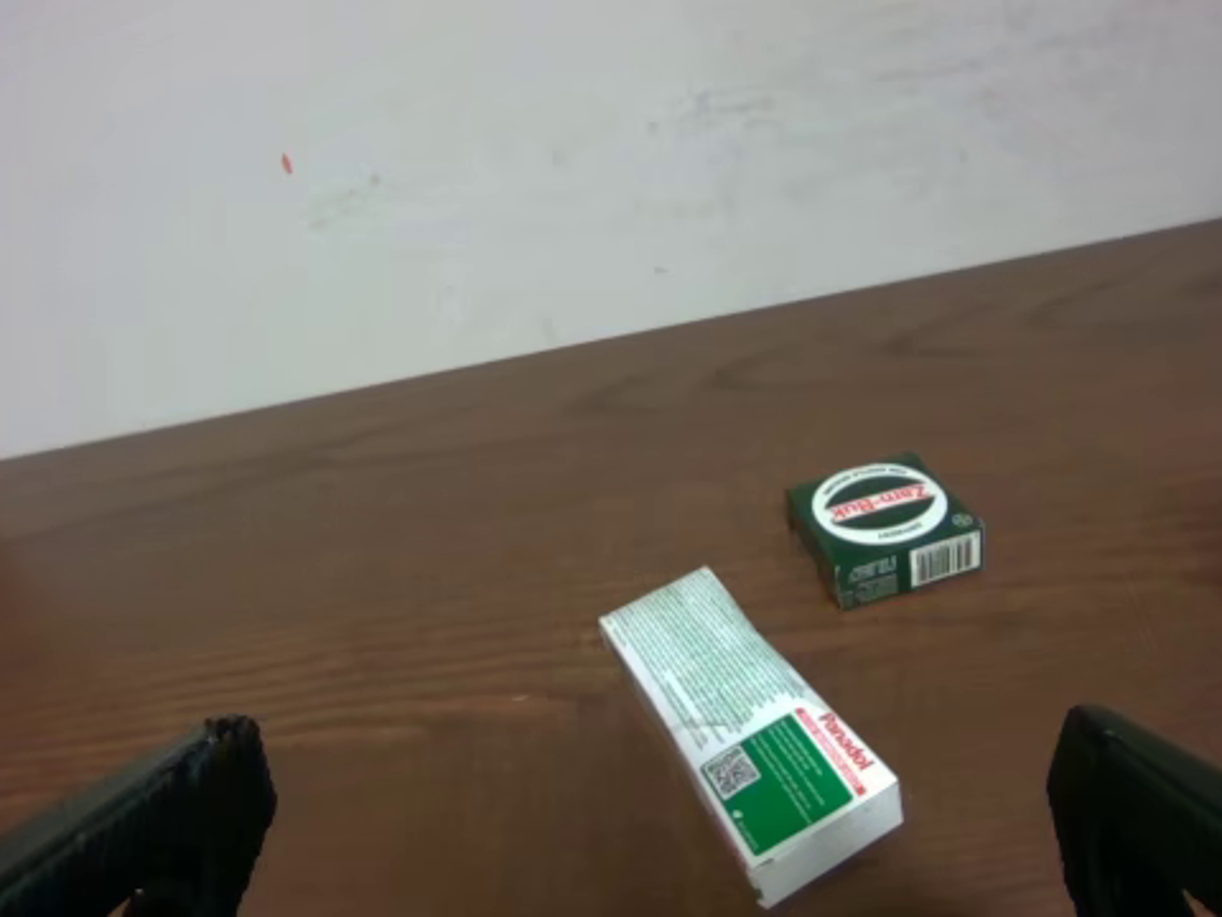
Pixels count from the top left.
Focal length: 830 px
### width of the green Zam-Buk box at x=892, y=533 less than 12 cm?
Yes

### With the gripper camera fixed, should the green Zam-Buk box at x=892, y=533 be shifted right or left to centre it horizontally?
Left

